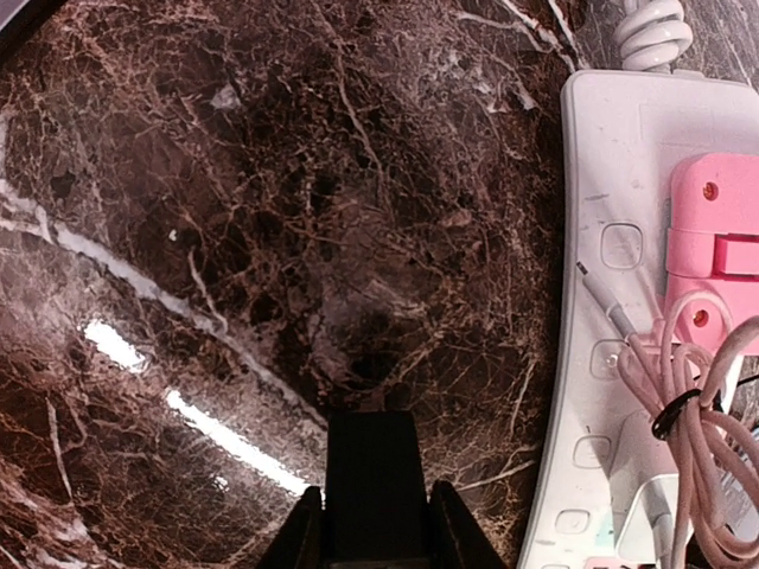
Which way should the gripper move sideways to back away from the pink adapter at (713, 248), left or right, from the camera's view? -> Left.
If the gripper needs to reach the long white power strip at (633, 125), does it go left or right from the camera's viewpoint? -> Right.
